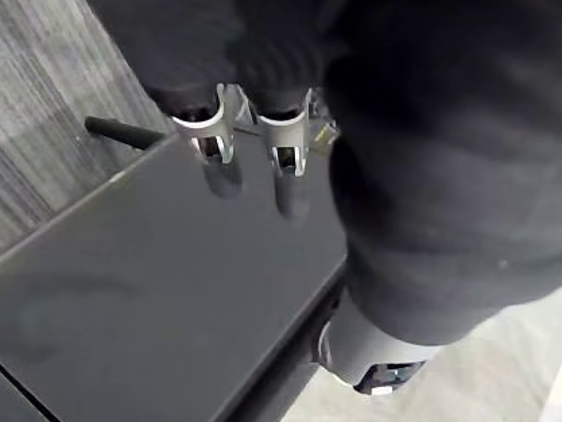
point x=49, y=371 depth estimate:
0.34 m.
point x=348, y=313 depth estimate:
0.10 m.
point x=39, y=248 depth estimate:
0.45 m.
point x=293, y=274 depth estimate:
0.35 m.
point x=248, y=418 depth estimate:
0.27 m.
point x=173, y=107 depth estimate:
0.13 m.
